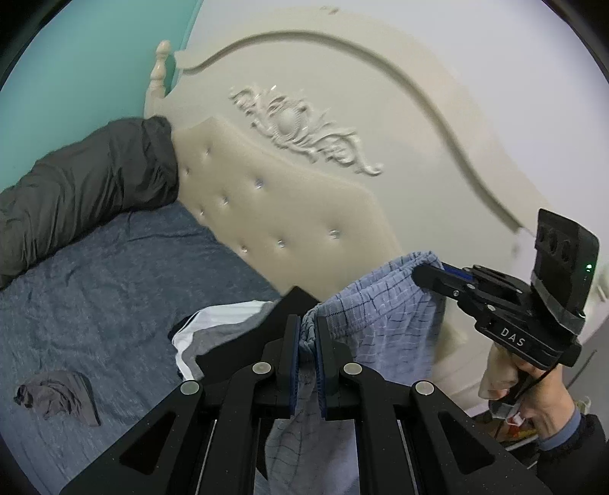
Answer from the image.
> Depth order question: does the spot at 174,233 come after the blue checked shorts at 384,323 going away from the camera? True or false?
true
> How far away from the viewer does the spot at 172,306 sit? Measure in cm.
47.9 cm
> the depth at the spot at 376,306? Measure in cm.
16.3 cm
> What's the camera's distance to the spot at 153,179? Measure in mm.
562 mm
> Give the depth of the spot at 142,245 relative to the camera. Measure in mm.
554 mm
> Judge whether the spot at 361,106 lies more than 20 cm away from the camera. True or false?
true
